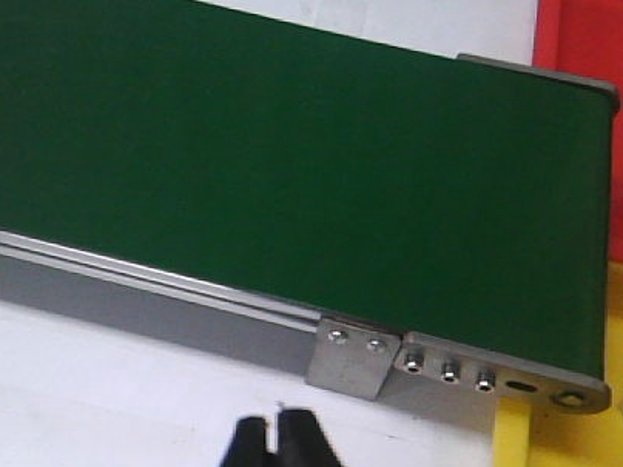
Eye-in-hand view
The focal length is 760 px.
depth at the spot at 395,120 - 0.348 m
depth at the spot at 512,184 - 0.335 m
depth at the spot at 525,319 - 0.301 m
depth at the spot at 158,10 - 0.370 m
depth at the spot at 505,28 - 0.491 m
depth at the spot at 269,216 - 0.315 m
